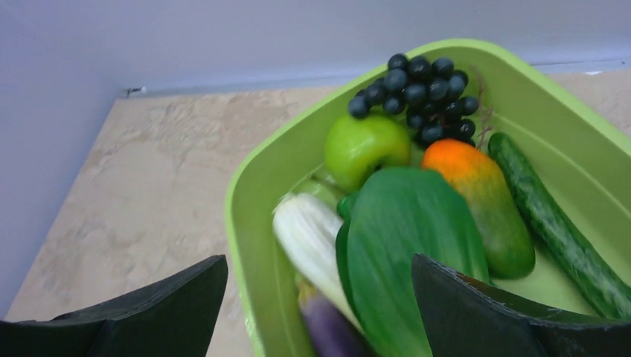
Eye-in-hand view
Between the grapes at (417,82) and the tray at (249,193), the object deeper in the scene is the tray.
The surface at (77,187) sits 52 centimeters from the camera.
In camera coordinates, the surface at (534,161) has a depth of 28 centimeters.
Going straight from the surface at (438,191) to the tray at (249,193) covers 17 centimeters.
